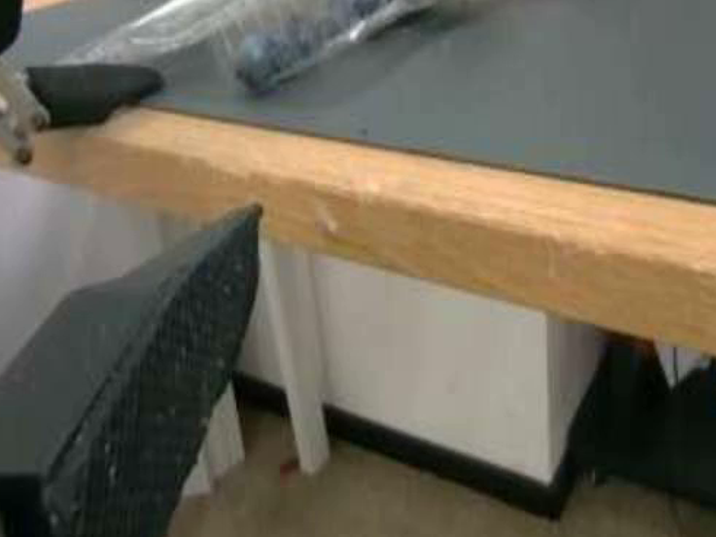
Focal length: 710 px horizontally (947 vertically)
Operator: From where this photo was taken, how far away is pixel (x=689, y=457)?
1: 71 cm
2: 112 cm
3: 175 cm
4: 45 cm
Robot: 2
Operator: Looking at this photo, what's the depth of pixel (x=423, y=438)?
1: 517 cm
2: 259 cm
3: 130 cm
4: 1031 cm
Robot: 3
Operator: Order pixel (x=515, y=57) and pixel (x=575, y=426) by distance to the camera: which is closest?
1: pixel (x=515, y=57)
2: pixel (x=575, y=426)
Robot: 1
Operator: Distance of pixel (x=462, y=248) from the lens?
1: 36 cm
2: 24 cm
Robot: 2
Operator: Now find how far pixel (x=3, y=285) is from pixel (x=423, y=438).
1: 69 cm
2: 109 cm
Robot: 1
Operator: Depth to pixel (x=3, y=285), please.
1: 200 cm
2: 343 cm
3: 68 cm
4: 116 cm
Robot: 4
